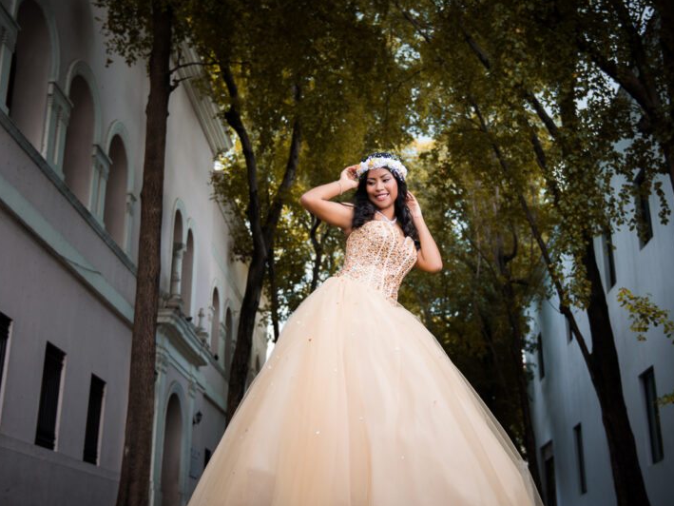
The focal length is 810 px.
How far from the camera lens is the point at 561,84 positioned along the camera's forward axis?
8409 mm

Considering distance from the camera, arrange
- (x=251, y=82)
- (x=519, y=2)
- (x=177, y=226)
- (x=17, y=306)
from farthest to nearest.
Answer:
(x=177, y=226), (x=251, y=82), (x=17, y=306), (x=519, y=2)

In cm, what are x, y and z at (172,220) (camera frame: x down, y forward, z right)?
(-75, 1863, -373)

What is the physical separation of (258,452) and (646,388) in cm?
1405

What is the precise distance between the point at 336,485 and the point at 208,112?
18962 mm

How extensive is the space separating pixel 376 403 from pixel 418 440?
293 mm

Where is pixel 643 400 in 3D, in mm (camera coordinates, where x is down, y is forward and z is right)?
(3035, 16470, 6284)

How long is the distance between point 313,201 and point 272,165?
14325 millimetres

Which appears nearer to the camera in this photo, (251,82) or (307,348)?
(307,348)

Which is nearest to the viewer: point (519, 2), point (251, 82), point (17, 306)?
point (519, 2)

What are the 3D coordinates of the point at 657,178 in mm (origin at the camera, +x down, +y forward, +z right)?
(-1315, 14035, 5649)

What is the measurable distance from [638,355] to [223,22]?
1093 centimetres

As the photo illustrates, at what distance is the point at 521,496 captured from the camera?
13.7 ft

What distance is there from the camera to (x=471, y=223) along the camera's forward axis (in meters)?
21.5

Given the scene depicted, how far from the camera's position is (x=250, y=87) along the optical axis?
45.1 feet

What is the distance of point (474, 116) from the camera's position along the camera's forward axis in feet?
56.2

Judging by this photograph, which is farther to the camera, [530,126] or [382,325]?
[530,126]

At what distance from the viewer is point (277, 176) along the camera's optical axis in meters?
19.2

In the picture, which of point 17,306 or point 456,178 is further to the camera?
point 456,178

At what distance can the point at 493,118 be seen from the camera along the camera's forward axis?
1599cm

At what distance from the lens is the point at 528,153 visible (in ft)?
47.6

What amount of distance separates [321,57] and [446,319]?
550 inches

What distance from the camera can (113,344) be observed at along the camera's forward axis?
1451 centimetres
